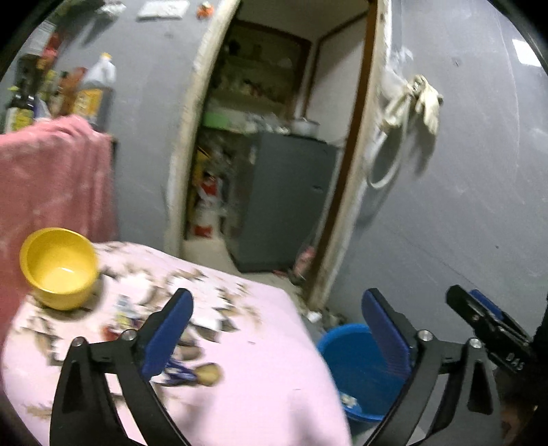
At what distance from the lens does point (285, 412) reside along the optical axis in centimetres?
17.4

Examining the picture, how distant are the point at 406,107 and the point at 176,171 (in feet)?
2.860

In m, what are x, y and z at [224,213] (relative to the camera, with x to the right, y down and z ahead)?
(-0.406, -0.144, 1.642)

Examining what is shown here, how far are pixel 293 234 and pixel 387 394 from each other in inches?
39.74

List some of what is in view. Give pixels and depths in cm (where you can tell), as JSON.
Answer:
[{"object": "basin", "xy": [346, 350], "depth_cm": 44.9}, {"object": "yellow bowl", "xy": [60, 268]}, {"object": "pink towel", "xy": [51, 178]}, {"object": "pink floral cloth", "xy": [260, 384], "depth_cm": 20.5}]

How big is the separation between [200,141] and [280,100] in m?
0.851

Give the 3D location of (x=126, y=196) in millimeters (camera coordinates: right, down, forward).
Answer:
(-492, -114, 562)

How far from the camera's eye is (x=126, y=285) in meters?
0.265

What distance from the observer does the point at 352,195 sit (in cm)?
86.9

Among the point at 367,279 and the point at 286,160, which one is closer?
the point at 367,279

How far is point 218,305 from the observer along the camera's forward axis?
297 mm

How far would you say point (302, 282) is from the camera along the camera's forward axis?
4.142 ft

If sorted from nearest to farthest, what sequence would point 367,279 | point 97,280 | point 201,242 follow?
point 97,280
point 367,279
point 201,242

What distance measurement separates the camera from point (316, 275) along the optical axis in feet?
3.446

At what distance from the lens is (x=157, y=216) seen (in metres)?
0.634

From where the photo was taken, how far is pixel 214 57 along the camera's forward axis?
50.9 cm

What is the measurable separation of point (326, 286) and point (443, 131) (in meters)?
0.900

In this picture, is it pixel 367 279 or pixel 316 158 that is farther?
pixel 316 158
